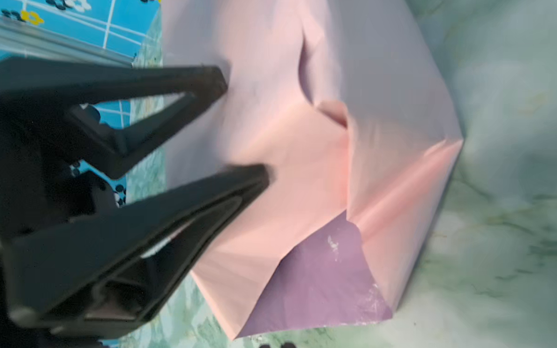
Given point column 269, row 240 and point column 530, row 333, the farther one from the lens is point column 269, row 240.
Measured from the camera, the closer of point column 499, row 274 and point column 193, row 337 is point column 499, row 274.
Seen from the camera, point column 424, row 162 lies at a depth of 12.4 cm.
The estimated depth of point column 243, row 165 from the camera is 11.4 cm.
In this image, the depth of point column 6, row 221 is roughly 9.0 cm.
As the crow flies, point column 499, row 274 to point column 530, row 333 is 1.9 cm.
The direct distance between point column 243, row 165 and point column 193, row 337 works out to 26.7 cm.
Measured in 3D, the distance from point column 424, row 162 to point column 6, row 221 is 14.2 cm.
